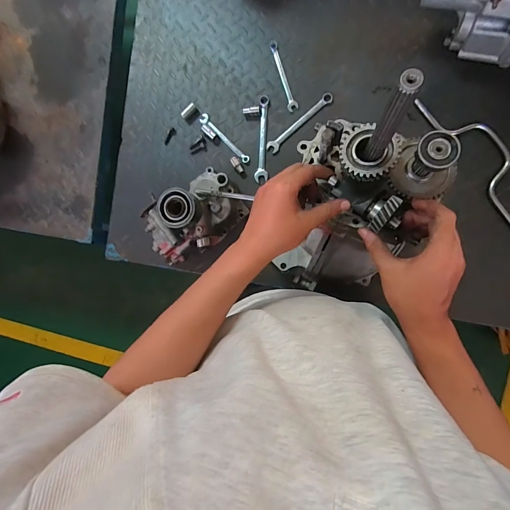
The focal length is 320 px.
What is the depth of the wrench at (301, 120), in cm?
71.9
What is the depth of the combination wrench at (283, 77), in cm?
72.6
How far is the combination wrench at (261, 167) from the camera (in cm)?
74.0
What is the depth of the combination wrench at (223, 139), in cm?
74.3
